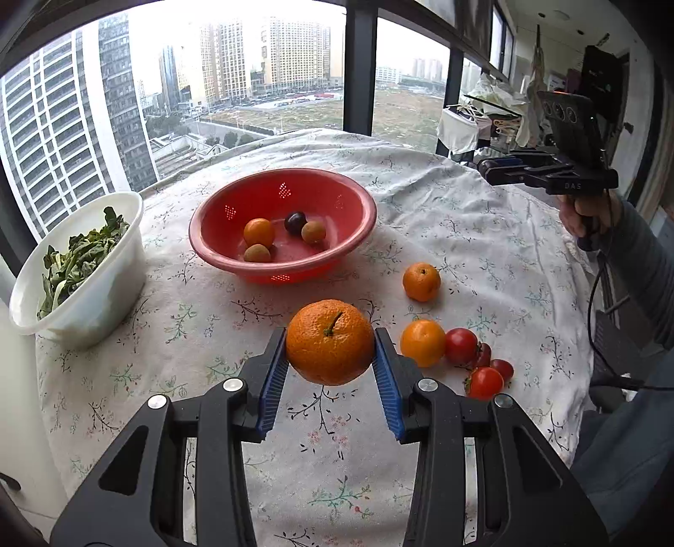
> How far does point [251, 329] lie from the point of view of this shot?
0.224 metres from the camera.
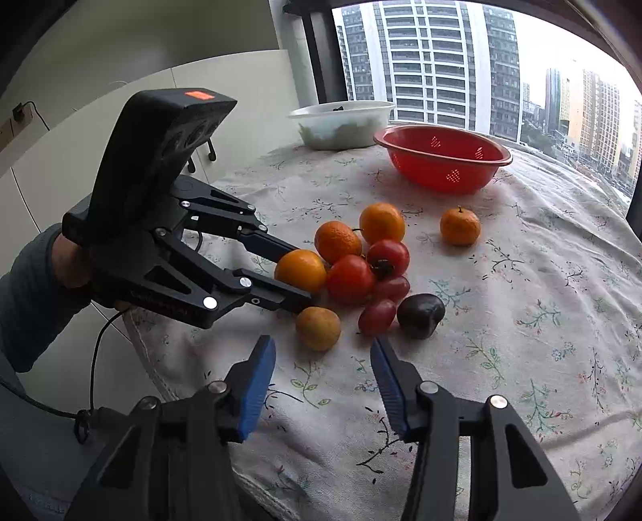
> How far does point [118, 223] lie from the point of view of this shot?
0.093 metres from the camera.
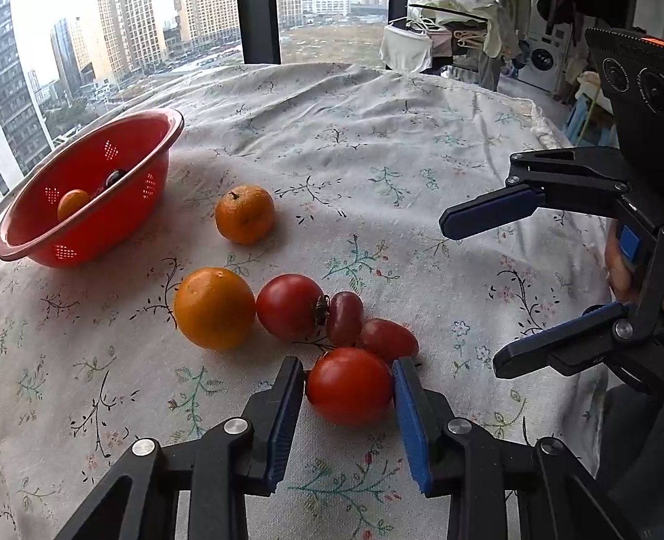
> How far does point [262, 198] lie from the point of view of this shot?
0.185 metres from the camera.
